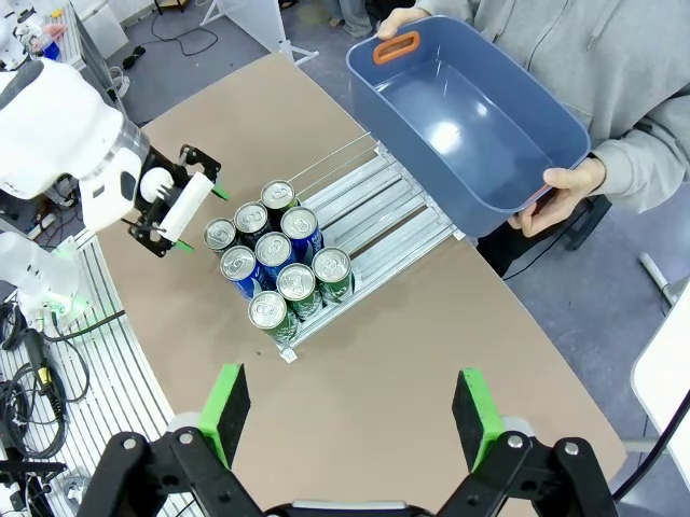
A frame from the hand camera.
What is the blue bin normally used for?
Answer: It is used for holding, storing or carrying items.
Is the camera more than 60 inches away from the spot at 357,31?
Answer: Yes
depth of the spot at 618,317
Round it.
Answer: 58 inches, roughly.
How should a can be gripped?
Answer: Gently around its sides, keeping it upright.
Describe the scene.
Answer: A group of drink cans sits on a white slatted rack on a tan table. A person in a grey hoodie holds an empty blue bin over the table's edge. A white robot arm reaches in from the left, and black and green gripper fingers show at the bottom.
